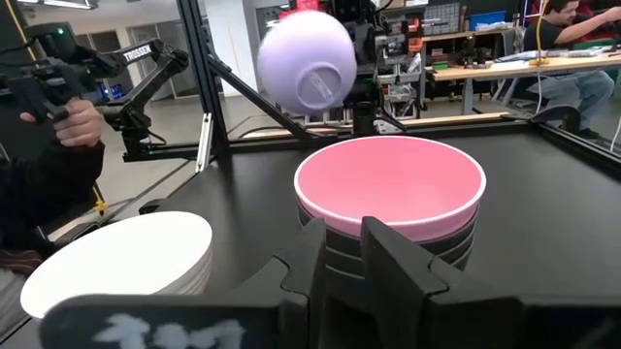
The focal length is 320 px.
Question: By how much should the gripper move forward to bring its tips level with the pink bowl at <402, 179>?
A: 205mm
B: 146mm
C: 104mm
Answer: A: 205mm

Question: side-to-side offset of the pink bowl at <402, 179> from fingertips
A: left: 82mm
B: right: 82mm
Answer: B: right: 82mm

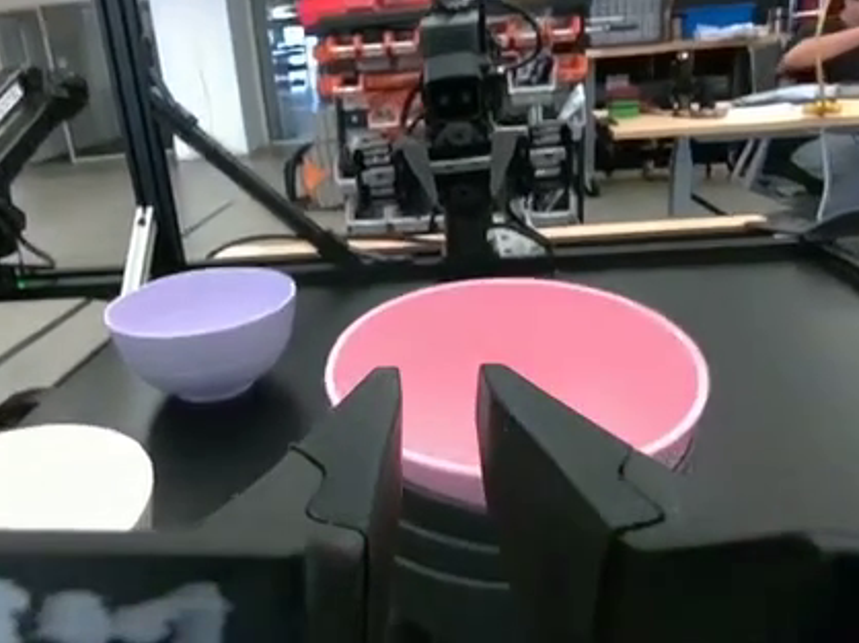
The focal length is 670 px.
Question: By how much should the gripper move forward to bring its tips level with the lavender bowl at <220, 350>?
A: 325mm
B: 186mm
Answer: A: 325mm

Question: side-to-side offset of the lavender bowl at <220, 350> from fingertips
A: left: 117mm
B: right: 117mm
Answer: A: left: 117mm

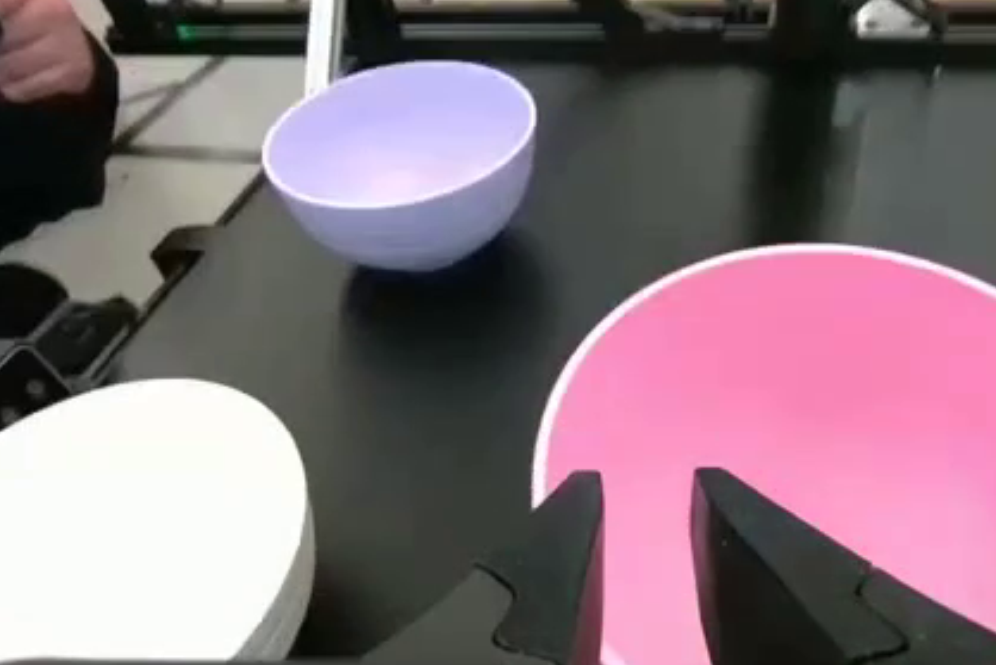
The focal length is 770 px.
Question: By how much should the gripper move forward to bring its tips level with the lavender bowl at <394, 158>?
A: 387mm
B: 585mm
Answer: A: 387mm

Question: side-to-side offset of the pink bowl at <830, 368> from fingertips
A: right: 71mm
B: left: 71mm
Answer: A: right: 71mm

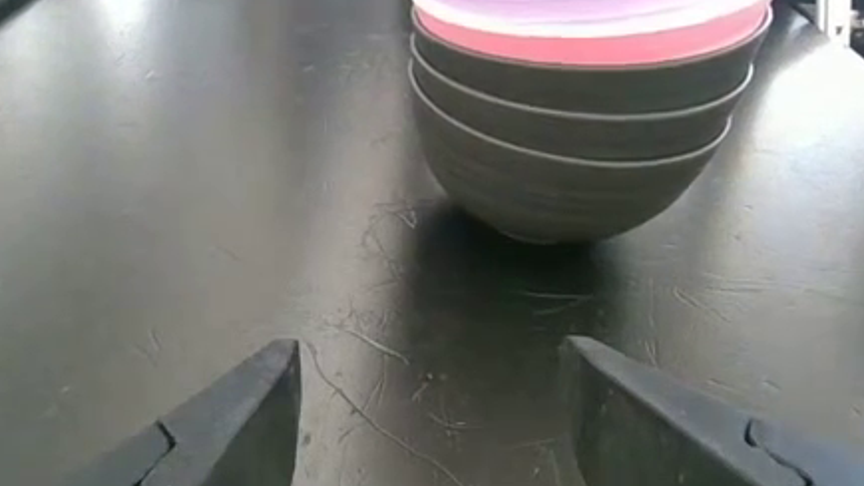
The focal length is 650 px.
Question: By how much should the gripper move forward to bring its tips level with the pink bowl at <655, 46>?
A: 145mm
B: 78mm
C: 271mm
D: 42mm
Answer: A: 145mm

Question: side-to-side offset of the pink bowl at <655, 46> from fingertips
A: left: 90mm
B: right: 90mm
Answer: B: right: 90mm

